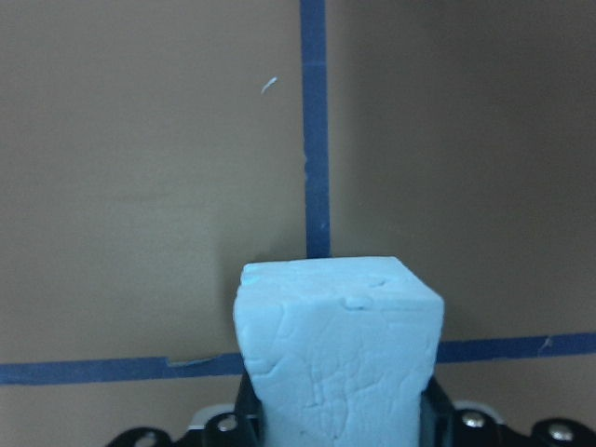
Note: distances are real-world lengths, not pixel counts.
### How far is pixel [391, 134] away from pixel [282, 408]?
Somewhere around 4.4 in.

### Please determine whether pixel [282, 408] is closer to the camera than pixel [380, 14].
Yes.

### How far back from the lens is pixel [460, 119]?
Approximately 6.9 in.

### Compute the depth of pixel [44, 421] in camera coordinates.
Pixel [44, 421] sits about 7.2 in away.

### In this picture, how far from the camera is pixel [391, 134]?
It's 6.9 in away.

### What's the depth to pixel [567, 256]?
7.3 in, roughly.

